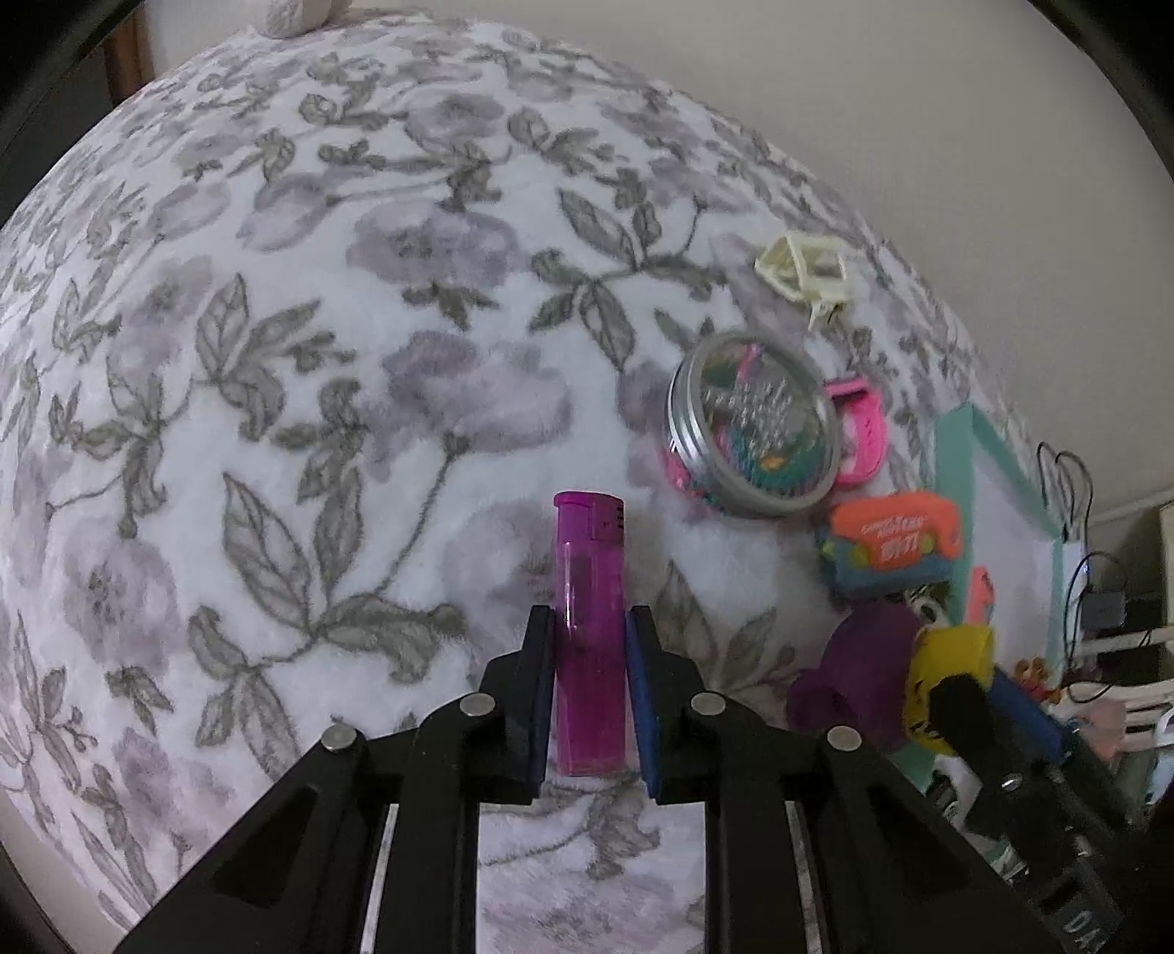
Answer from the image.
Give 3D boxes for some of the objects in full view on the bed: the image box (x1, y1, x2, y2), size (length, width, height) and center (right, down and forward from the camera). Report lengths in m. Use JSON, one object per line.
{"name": "round glitter tin", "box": [667, 332, 842, 517], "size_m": [0.067, 0.065, 0.030], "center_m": [0.057, -0.017, 0.156]}

